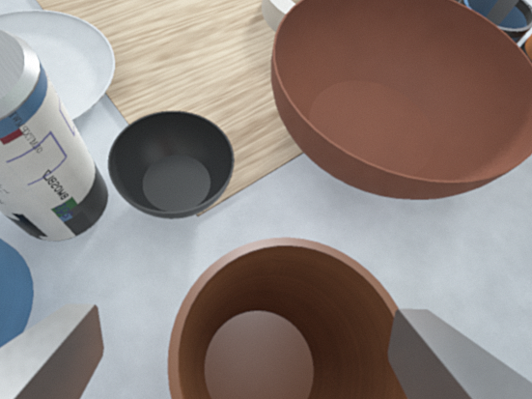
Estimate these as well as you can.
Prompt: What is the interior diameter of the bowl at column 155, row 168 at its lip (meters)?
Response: 0.083m

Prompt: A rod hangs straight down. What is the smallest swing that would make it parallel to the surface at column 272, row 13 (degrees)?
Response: 0°

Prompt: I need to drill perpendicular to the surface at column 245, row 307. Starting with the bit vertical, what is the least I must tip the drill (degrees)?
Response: 82°

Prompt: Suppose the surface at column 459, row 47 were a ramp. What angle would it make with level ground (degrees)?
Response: 71°

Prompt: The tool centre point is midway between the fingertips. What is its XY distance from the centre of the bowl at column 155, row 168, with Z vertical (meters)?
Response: 0.134m

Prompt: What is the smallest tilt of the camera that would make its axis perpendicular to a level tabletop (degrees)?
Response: 30°

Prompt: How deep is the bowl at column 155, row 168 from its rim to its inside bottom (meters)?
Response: 0.031m

